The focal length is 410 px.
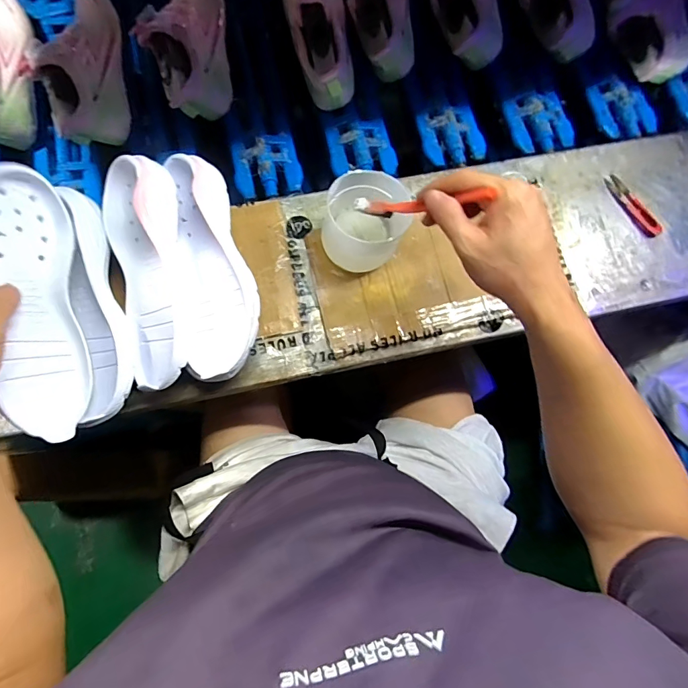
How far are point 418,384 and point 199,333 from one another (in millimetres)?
504

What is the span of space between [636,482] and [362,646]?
26.4cm

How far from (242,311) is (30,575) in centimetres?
29.2

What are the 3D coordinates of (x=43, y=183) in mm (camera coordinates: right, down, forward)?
(-284, -152, 366)

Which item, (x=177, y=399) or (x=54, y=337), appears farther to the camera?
(x=177, y=399)

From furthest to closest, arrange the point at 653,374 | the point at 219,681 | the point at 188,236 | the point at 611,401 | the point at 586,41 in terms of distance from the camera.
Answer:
the point at 653,374, the point at 586,41, the point at 188,236, the point at 611,401, the point at 219,681

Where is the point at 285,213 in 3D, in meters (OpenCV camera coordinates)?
(-0.078, -0.170, 0.531)

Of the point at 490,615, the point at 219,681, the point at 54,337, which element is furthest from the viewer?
the point at 54,337

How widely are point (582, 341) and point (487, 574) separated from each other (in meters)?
0.185

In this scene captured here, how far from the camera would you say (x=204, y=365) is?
430 mm

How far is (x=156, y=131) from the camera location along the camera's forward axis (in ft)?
1.877

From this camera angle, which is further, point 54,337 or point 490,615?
point 54,337

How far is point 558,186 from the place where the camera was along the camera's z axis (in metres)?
0.592

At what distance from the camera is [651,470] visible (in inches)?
13.35

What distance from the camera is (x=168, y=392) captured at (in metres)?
0.465

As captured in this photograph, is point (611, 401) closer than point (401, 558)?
No

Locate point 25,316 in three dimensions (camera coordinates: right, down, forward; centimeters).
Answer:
(-30.2, -2.6, 36.4)

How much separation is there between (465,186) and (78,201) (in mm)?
380

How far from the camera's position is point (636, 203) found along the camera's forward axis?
0.597 meters

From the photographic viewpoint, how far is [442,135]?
0.625 metres

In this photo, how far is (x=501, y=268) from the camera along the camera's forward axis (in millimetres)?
328

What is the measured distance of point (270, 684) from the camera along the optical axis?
18.0 cm

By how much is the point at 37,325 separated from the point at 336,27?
0.531m
